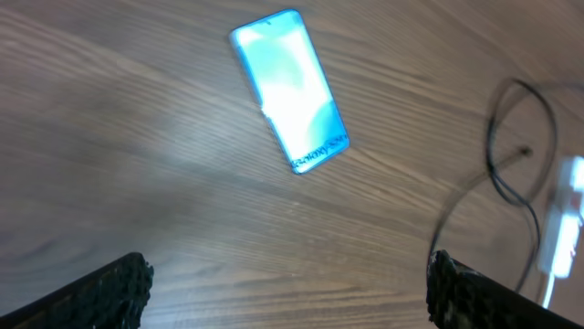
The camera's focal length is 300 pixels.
In the pointing direction, the distance still to close between the jaws and the phone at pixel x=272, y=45 is 24.4 cm.
The phone lies to the gripper's left.
The gripper, to aim squarely at the phone, must move in the image up.
